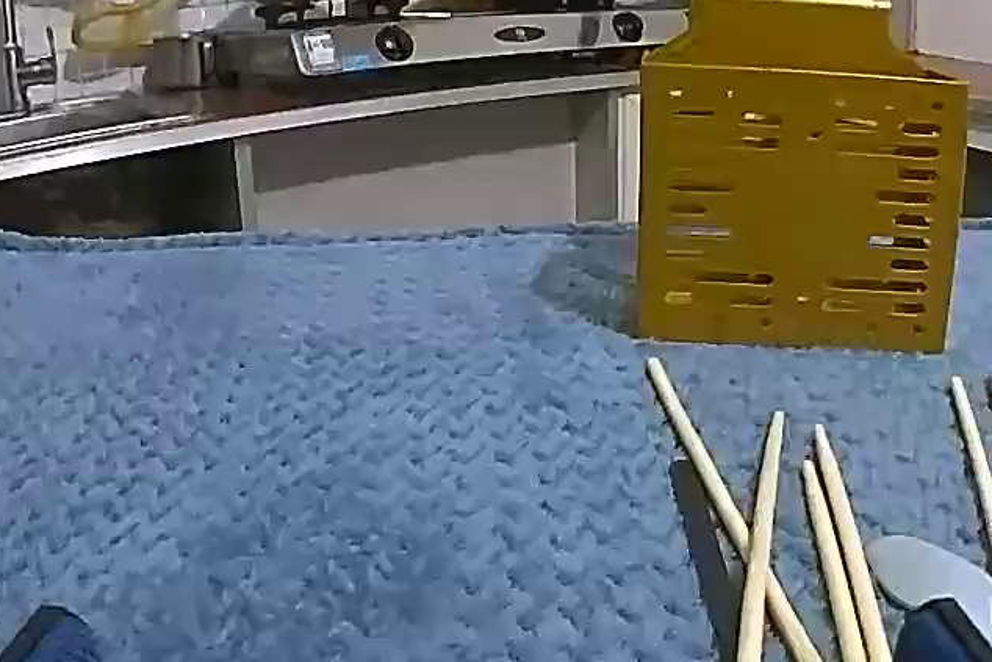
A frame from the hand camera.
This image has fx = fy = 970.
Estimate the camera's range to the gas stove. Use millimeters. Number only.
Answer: 1370
